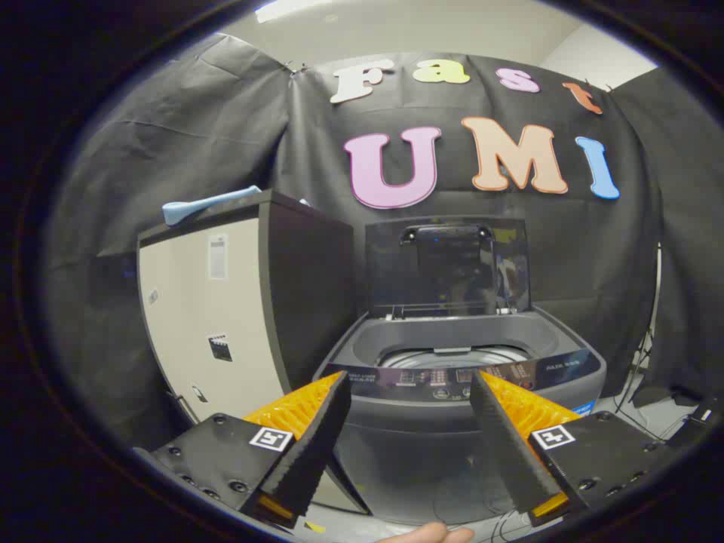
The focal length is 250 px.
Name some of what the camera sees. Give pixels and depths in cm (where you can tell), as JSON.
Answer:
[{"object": "floor", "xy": [670, 411]}, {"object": "control panel", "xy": [455, 375], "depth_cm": 24.4}, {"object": "cabinet", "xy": [199, 324]}]

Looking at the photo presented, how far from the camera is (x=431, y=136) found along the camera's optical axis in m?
0.643

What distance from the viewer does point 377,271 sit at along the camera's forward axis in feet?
1.741

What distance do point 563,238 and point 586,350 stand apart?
50.5cm

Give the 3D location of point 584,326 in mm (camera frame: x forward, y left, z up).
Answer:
(539, -709, -206)

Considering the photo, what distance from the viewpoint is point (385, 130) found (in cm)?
69.3

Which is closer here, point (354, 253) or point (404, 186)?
point (354, 253)

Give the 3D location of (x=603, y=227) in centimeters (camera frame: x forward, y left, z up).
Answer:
(49.6, -75.6, 18.3)

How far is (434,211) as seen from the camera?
66.8 cm

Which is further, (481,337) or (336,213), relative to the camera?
(336,213)

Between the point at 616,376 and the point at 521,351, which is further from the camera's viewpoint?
the point at 616,376

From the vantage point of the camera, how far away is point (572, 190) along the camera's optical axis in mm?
525

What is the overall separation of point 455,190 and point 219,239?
62.1 centimetres

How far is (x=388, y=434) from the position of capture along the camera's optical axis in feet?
0.677

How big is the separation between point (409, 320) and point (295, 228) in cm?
29.2

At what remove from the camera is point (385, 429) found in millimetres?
207

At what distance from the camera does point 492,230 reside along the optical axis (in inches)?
17.77

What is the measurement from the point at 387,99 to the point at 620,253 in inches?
40.71
